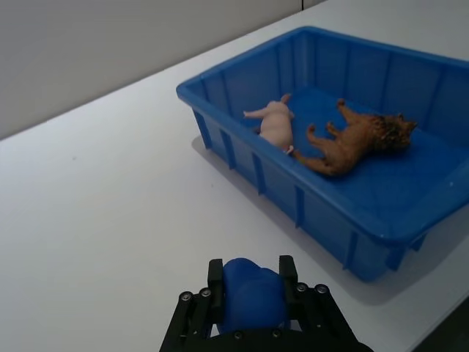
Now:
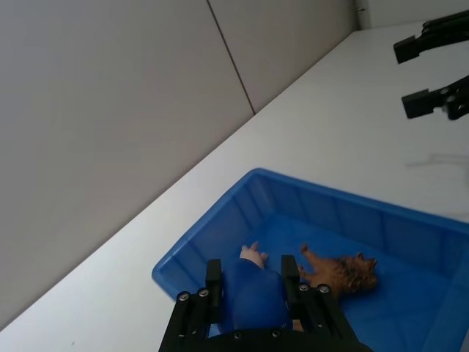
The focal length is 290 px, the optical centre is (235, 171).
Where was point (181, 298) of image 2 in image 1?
on the gripper
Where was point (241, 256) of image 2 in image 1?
[268, 105]
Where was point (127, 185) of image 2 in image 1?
[156, 34]
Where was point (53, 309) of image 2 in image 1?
[59, 129]
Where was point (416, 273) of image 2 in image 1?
[451, 149]
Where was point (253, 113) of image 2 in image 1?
[302, 9]
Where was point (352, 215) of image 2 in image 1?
[405, 78]
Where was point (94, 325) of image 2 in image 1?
[100, 145]
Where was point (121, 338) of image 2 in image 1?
[126, 157]
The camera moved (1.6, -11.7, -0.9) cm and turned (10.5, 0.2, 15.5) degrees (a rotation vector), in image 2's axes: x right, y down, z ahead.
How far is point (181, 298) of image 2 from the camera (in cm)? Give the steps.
Match in image 1: it moves with the camera, so can't triangulate
Depth ≈ 14.7 cm
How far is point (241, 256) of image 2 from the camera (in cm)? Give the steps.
Match in image 1: (268, 105)
Lens distortion: small
With the camera's turn undone = (268, 105) rotated by (-10.5, -0.2, -15.5) degrees = (255, 153)
Shift in y = 153 - 256 = -103 px
Pixels from centre = 153 - 171 = -18 px
Depth = (focal length × move down - pixels from centre × move ahead) / shift = (290 × (-11.7) - (-18) × (-0.9)) / (-103) = (-3393 - 16.2) / (-103) = -3409.2 / (-103) = 33.1 cm
